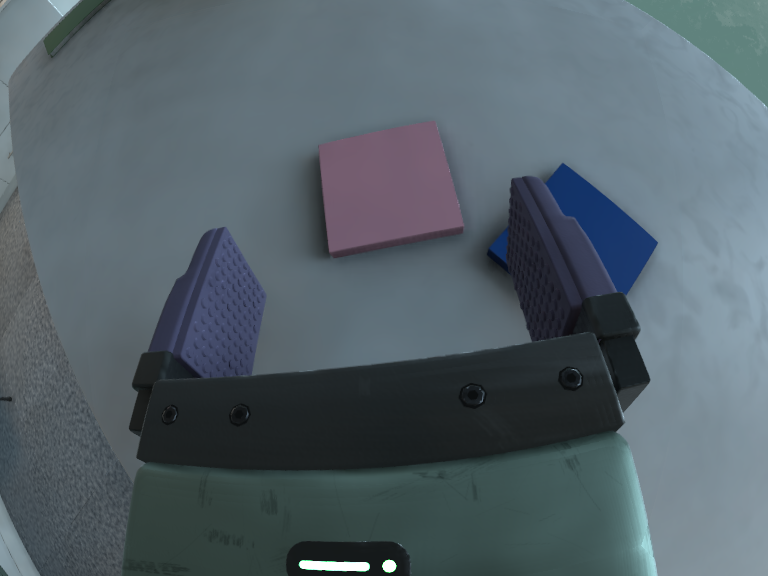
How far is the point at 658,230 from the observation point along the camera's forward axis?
0.19 metres

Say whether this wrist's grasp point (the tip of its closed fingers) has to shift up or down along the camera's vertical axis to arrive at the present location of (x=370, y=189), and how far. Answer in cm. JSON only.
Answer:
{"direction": "up", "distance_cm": 4.1}

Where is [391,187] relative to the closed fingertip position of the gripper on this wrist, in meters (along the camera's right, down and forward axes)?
(0.008, -0.042, 0.084)

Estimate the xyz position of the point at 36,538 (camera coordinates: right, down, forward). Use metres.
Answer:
(-1.574, 1.135, 0.928)

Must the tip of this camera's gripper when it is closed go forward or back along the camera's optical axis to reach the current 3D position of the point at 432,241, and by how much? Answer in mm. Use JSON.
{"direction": "forward", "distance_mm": 83}

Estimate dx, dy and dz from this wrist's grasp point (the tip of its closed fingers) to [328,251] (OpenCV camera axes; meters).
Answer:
(-0.029, -0.005, 0.090)

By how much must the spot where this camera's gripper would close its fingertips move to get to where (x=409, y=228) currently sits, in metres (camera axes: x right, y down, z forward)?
(0.018, -0.017, 0.076)

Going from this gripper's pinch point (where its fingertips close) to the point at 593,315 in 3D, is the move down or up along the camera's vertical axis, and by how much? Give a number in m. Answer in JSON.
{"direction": "down", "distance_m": 0.022}

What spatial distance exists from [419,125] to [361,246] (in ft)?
0.29

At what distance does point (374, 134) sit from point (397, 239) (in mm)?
74

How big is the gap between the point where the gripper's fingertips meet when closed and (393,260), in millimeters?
84

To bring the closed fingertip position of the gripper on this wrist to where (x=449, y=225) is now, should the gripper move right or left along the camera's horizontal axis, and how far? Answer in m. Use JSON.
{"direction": "right", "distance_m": 0.040}

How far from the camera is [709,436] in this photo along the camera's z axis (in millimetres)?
158

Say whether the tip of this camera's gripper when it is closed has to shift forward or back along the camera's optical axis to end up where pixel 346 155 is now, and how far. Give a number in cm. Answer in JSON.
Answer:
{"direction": "forward", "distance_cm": 9.4}

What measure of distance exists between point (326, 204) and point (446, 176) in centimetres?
7.2

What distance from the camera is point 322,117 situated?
0.814 ft

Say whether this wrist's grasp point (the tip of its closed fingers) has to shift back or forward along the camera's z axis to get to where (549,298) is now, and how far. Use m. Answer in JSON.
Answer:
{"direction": "back", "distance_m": 0.040}

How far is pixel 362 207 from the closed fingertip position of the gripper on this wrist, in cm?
8.9

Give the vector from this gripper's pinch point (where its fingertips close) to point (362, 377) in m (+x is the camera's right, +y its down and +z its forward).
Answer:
(0.000, 0.032, -0.063)

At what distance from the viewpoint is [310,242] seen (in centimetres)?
22.4
